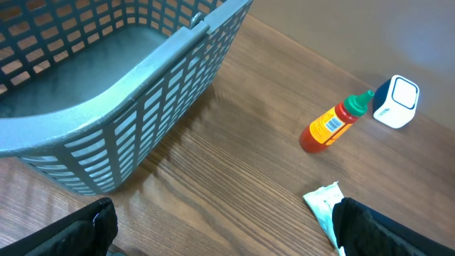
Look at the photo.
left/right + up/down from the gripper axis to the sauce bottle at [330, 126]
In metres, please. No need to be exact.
Right 0.20 m / down 0.12 m.
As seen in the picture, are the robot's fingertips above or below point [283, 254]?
Above.
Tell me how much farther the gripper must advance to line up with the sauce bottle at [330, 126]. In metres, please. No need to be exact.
0.33 m.
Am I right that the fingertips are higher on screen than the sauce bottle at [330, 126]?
No.
